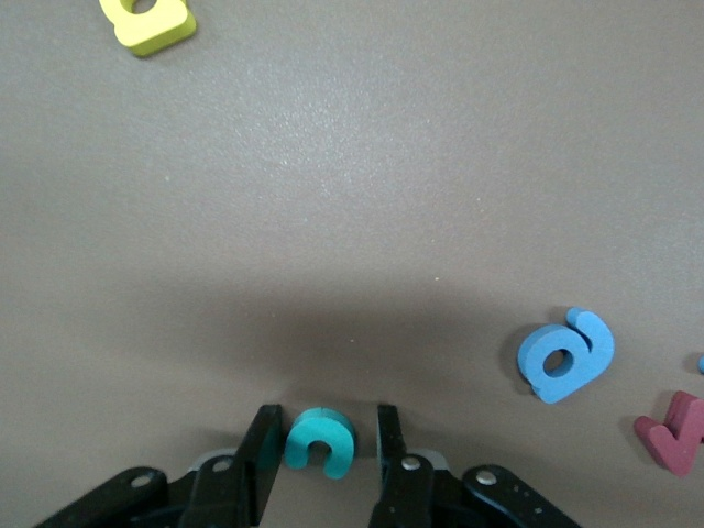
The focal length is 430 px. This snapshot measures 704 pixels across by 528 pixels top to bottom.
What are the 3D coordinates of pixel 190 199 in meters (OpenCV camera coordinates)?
(-0.057, -0.024, 0.147)

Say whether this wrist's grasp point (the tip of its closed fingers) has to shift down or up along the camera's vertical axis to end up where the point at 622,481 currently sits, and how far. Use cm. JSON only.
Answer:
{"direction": "down", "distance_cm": 1.8}

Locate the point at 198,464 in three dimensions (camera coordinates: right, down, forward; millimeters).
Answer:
(-57, 71, 153)

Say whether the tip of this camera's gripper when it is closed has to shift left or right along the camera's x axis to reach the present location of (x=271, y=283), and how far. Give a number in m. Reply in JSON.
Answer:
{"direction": "left", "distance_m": 0.019}

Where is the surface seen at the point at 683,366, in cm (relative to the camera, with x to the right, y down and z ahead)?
(12.1, 3.6, 15.6)

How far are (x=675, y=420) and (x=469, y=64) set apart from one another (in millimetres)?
148

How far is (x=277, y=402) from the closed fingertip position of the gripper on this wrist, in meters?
0.024

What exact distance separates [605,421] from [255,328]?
134 mm

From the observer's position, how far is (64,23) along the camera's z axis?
141 millimetres

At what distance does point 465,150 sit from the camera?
14.7 cm

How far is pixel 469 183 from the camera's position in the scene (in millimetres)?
148

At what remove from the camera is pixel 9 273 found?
5.84 inches

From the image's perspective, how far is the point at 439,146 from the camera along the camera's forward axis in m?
0.147

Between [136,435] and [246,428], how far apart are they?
0.040m

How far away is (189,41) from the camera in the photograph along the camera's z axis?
0.465 feet

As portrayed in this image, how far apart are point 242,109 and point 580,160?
11.8 cm

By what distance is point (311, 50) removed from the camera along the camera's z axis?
14.3cm

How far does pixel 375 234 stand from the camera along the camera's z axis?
14.9 cm

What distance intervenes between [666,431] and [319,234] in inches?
5.57

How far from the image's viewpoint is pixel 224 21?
0.141 m

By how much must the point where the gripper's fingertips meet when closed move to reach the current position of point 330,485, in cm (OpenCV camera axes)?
(0.1, 1.9, -0.6)
